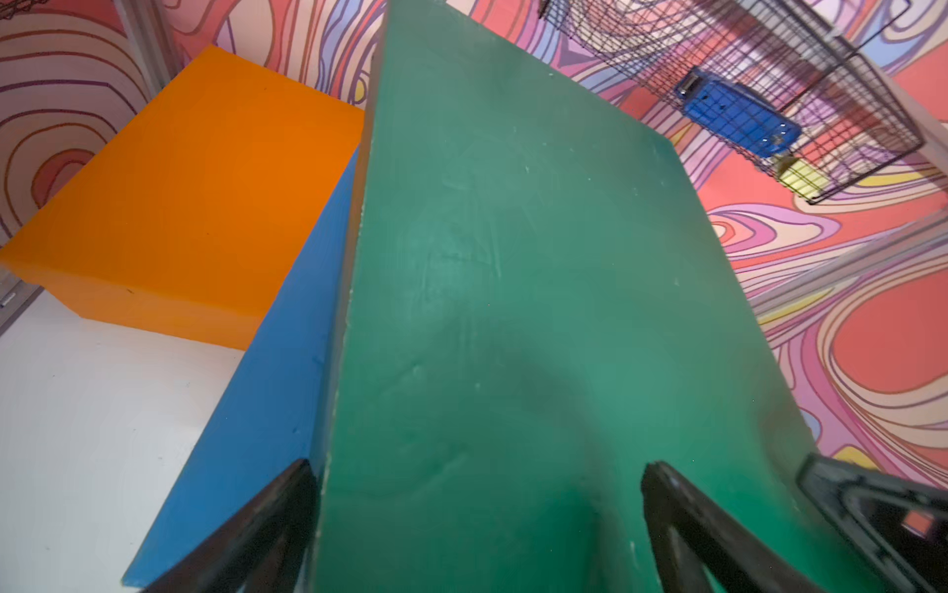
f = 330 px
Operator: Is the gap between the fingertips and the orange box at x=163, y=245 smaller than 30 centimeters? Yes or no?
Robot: no
